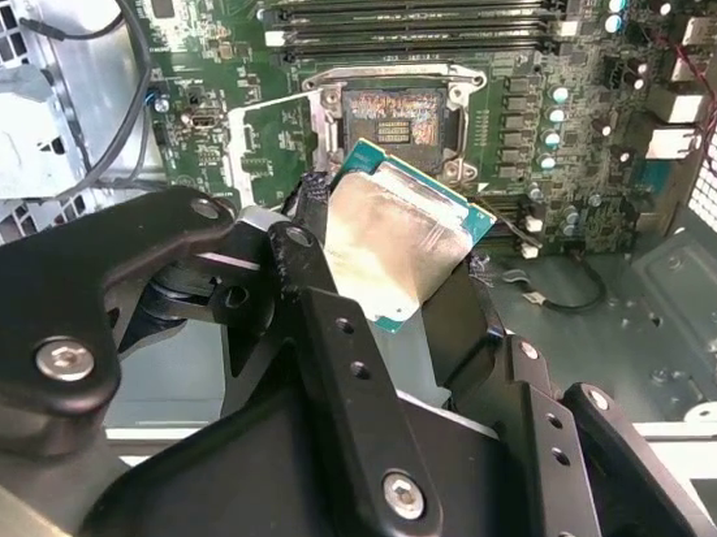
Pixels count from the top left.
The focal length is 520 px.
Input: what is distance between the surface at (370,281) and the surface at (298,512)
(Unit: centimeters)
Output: around 9.6 centimeters
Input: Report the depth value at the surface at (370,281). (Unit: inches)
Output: around 6.0 inches
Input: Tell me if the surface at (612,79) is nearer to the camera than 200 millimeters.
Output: no
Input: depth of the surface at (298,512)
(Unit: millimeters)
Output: around 61 millimeters
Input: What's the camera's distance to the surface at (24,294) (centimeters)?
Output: around 6.5 centimeters
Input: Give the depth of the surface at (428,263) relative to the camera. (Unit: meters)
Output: around 0.145 meters
